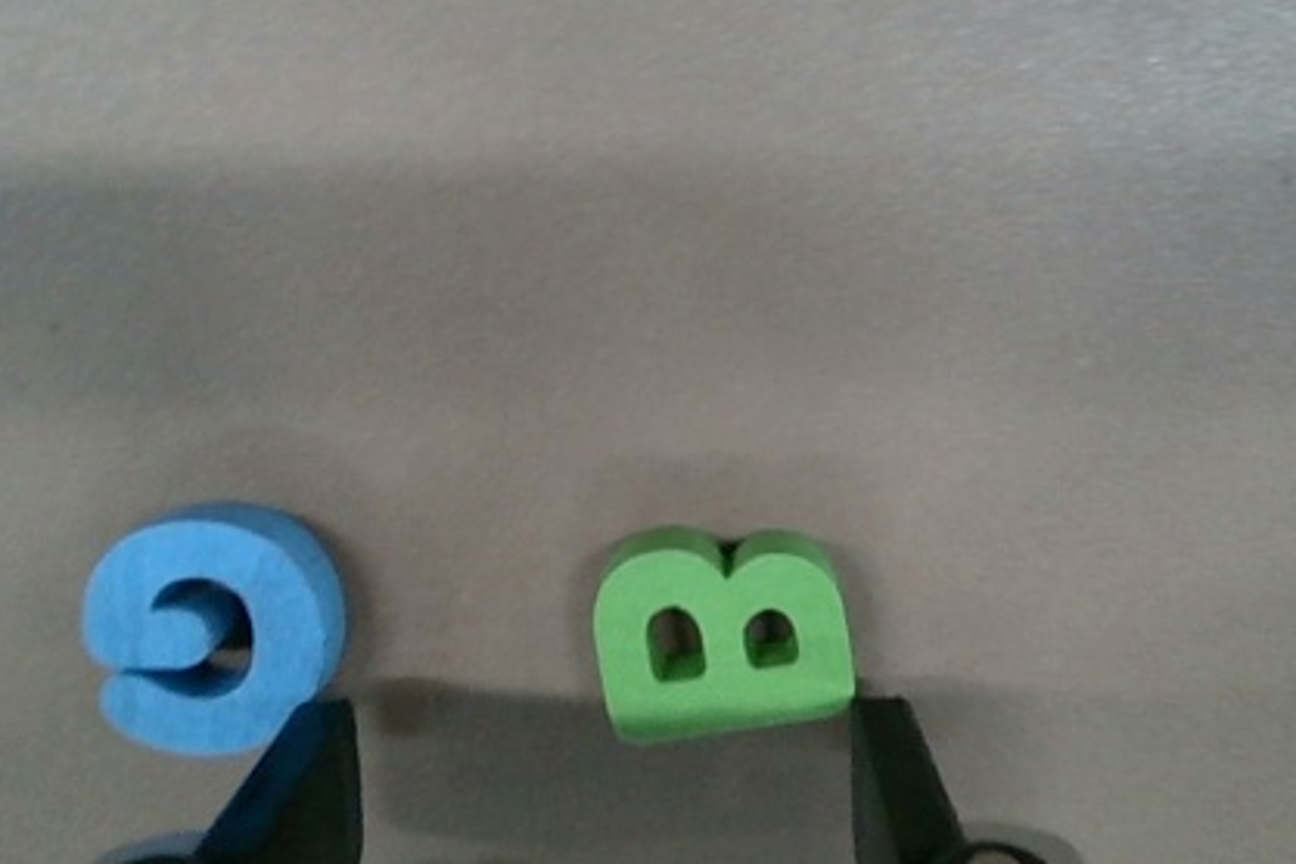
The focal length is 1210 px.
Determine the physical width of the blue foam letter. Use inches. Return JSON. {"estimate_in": 1.3}
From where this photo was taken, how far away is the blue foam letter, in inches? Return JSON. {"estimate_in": 6.0}
